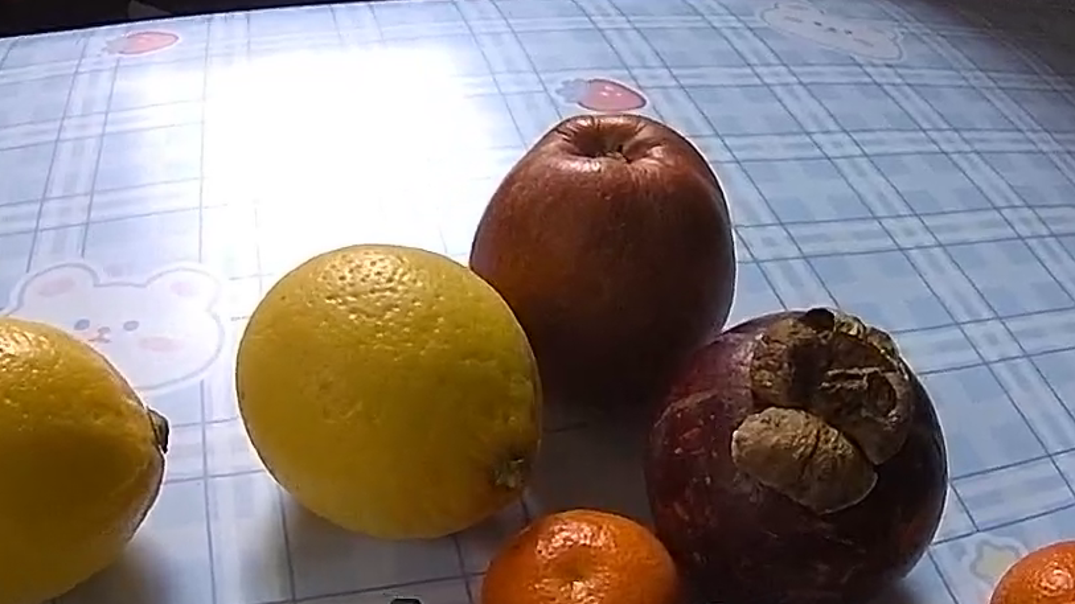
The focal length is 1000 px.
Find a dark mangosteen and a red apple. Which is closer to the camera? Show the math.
Dark mangosteen: pixel (792, 467), depth ≈ 14.8 cm
Red apple: pixel (600, 254), depth ≈ 18.5 cm
Depths: 14.8 < 18.5
Closer to the camera: dark mangosteen
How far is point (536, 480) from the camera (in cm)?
19.7
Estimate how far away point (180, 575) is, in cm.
17.3
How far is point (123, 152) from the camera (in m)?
0.265
